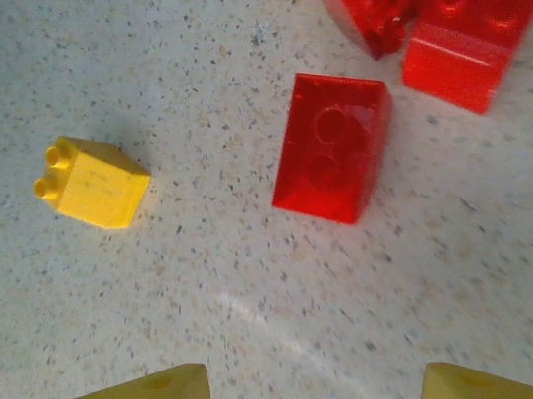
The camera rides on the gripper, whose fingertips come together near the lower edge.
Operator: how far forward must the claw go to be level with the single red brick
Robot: about 6.2 centimetres
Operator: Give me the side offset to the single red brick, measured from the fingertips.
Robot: right 0.6 centimetres
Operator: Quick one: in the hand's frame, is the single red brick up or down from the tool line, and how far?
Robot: up 4.2 centimetres
